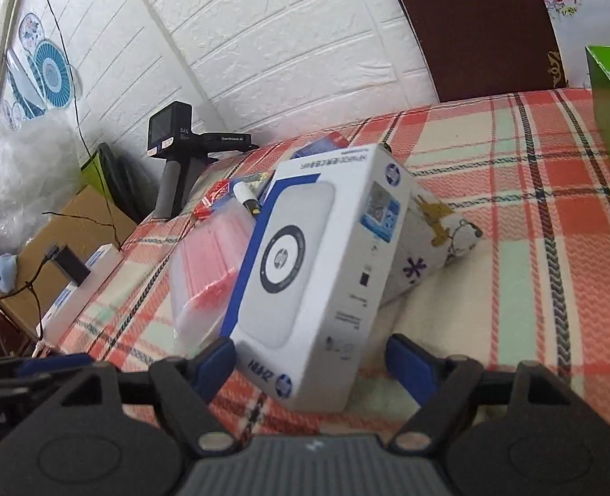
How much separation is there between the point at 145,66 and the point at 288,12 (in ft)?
1.054

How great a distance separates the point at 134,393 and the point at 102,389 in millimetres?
13

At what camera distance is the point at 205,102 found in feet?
1.764

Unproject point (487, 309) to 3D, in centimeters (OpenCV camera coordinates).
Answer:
(8.5, 2.8, 13.7)

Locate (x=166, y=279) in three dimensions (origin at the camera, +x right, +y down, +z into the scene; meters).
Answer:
(-0.144, 0.031, 0.324)

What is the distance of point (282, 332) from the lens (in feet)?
0.438

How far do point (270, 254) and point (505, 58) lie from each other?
1.184ft

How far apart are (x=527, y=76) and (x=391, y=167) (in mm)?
322

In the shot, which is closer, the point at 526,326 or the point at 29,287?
the point at 526,326

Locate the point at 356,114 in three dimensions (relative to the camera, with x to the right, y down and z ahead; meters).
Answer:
(0.073, -0.195, 0.454)

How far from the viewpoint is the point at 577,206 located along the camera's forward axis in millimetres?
148

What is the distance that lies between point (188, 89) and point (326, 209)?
20.58 inches

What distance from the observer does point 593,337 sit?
9.7 cm

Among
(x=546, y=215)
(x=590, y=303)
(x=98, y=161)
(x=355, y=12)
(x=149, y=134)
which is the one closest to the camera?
(x=590, y=303)

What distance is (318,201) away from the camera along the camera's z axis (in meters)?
0.145

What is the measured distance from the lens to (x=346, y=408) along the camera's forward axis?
137 millimetres

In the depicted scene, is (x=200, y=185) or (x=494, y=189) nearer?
(x=494, y=189)

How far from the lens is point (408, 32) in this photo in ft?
1.111

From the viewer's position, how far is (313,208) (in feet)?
0.480

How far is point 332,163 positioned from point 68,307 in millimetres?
438

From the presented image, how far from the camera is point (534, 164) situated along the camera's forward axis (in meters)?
0.193

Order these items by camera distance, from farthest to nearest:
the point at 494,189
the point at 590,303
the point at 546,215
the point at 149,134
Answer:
the point at 149,134, the point at 494,189, the point at 546,215, the point at 590,303
